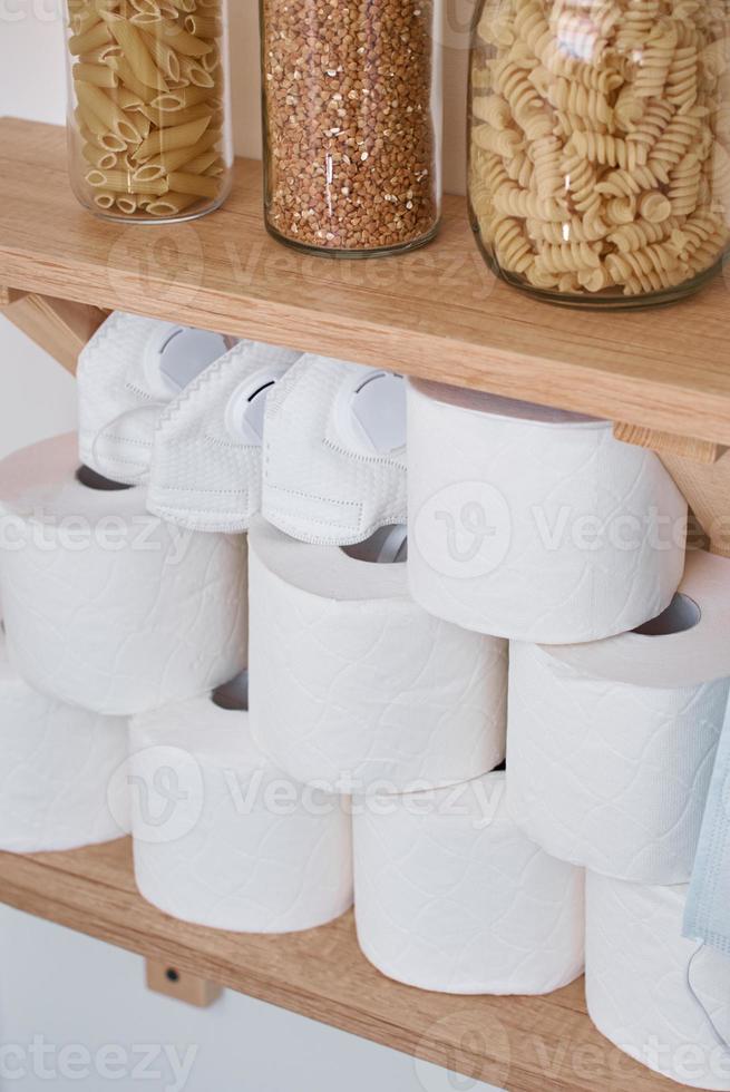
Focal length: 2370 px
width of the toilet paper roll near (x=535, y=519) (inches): 5
